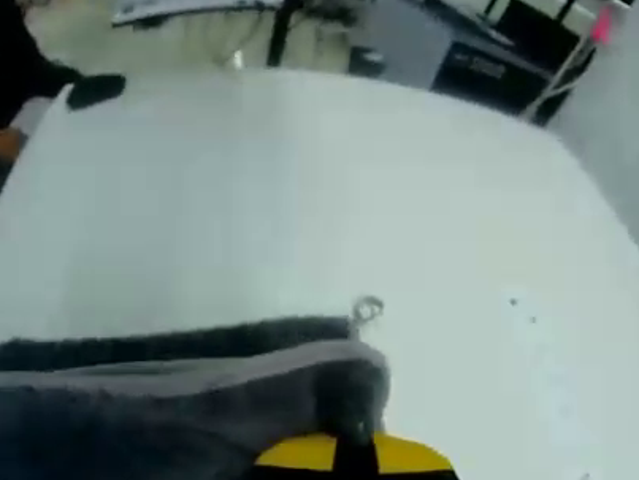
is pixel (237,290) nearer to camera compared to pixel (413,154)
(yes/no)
yes
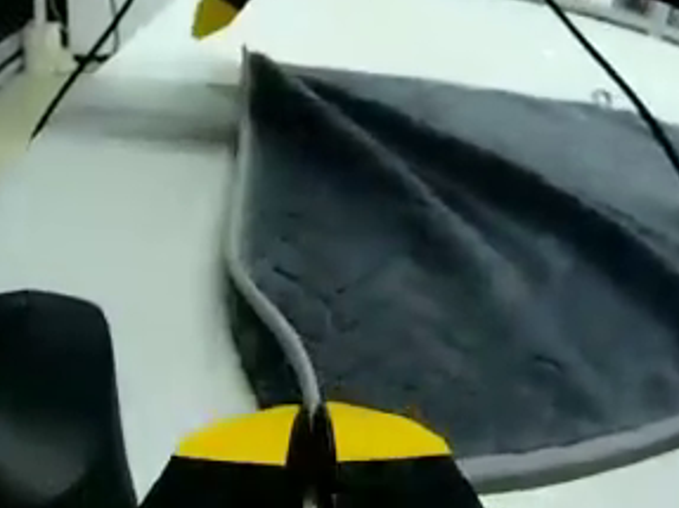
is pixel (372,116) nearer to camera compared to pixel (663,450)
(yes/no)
no
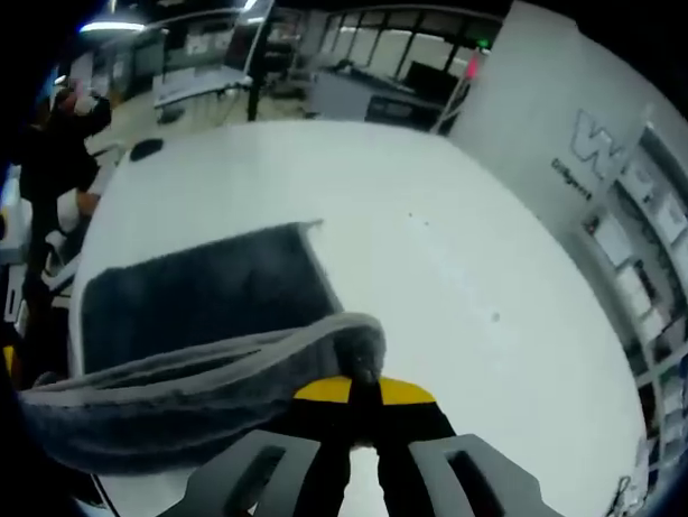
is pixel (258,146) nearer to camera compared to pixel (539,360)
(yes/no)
no
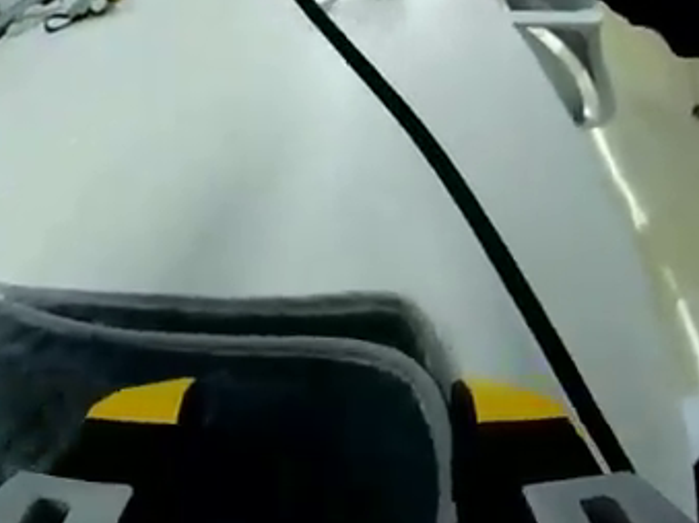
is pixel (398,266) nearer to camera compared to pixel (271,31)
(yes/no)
yes
